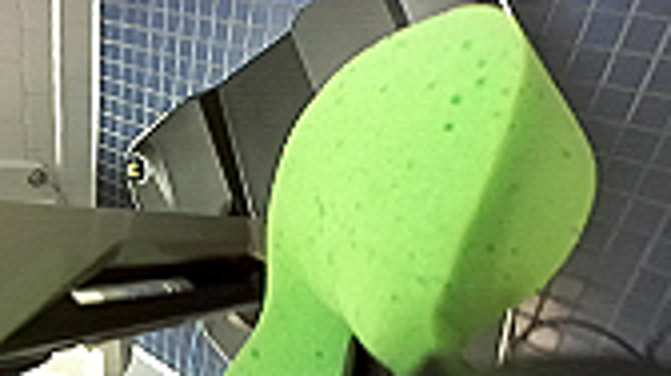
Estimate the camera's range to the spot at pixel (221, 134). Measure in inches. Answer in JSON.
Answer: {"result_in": 22.6}
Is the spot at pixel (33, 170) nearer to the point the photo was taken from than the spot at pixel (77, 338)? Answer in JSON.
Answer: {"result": false}
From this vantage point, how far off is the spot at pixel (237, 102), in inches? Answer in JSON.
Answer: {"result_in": 22.8}
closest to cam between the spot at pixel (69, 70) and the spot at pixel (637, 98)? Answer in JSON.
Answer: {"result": "spot at pixel (637, 98)"}
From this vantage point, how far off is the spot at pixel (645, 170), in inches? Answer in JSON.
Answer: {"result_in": 20.6}
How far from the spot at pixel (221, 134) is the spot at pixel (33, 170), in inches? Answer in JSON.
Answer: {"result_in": 30.6}
